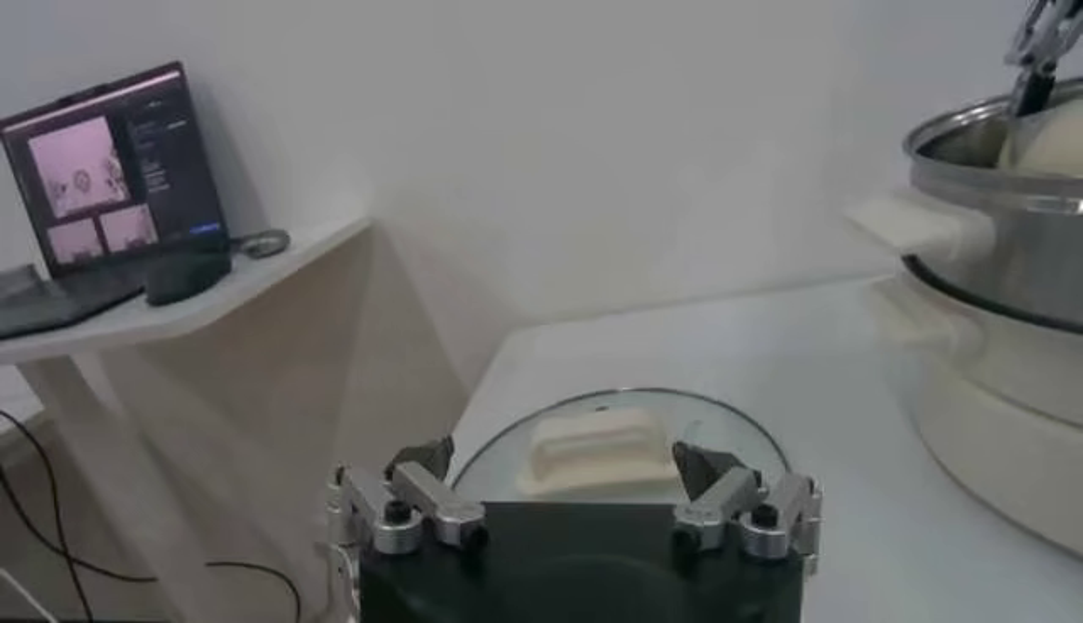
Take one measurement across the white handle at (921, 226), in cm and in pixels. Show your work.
Actual span ≈ 7.7 cm
Endpoints: (858, 206), (990, 249)
Span in the image = √((990 − 858)² + (249 − 206)²) = 139 px
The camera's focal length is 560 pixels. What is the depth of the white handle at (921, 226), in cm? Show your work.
Distance from the camera = focal length × actual span ÷ span in the image = 560 × 7.7 ÷ 139 = 31.0 cm
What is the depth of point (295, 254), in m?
0.647
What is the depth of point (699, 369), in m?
0.580
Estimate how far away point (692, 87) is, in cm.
64.3
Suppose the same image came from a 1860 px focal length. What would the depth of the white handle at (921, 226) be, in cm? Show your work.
Distance from the camera = focal length × actual span ÷ span in the image = 1860 × 7.7 ÷ 139 = 103.0 cm
